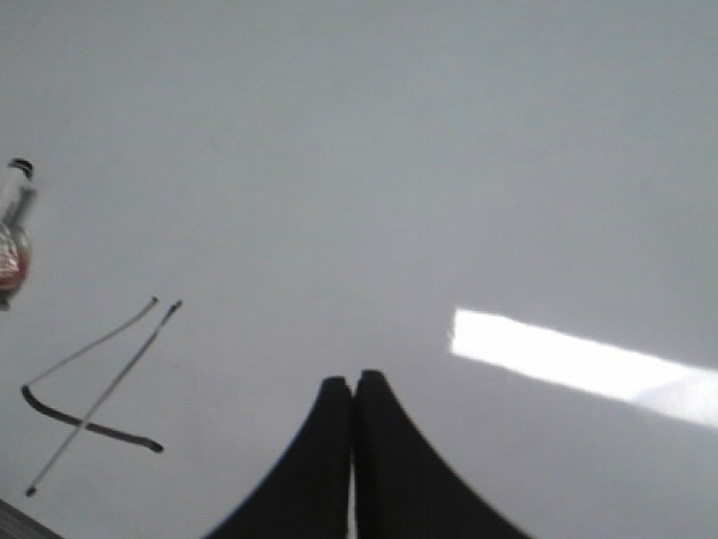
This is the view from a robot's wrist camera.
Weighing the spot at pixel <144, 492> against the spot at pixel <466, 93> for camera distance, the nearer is the spot at pixel <144, 492>.
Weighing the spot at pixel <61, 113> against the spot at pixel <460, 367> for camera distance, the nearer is the spot at pixel <460, 367>.
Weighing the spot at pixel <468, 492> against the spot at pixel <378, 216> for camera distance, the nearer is the spot at pixel <468, 492>.
